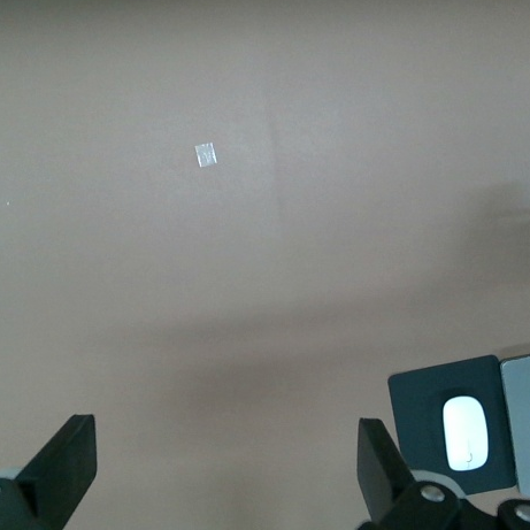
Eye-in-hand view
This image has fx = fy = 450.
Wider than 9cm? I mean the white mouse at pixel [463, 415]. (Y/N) N
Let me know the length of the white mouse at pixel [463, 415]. 11.1cm
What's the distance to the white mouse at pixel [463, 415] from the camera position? 63.5cm
